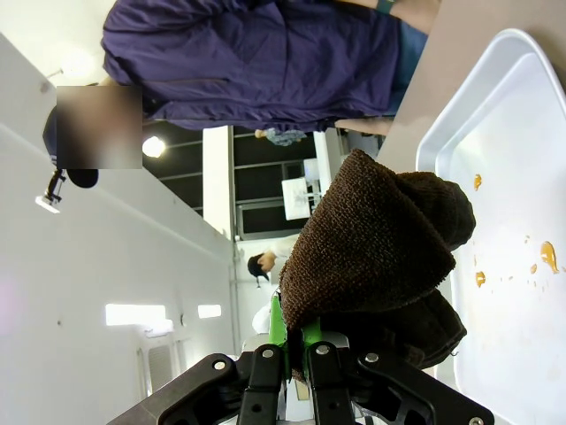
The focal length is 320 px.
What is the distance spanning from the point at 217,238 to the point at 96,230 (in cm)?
334.8

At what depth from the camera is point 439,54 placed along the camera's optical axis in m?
0.341

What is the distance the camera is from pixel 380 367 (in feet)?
0.283

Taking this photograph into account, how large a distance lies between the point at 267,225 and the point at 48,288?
4.779 metres

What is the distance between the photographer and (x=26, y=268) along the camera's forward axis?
147.7 cm

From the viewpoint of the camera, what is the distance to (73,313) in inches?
72.03

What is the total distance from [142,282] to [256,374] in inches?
124.23

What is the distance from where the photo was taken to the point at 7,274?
4.286 feet

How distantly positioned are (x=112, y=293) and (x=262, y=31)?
2490 millimetres

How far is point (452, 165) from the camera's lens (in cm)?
36.5

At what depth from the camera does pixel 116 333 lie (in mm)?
2288

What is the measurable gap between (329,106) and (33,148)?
6.486 ft

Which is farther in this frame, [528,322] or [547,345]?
[528,322]

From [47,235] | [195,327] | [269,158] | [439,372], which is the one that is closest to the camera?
[439,372]

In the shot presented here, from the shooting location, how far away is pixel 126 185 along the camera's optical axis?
281.7 centimetres

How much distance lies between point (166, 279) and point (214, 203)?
2.578 metres

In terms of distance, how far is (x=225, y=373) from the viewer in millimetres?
89

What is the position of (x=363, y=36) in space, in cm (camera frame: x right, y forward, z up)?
(14.8, 51.2, 33.1)

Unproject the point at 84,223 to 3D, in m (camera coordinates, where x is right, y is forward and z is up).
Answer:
(-1.492, 2.122, -0.038)

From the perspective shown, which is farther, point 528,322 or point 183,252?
point 183,252

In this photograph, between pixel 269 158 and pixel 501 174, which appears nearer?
pixel 501 174

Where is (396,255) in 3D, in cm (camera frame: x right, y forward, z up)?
(3.9, 10.5, -1.3)

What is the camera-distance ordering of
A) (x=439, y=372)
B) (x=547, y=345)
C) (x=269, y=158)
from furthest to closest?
1. (x=269, y=158)
2. (x=439, y=372)
3. (x=547, y=345)
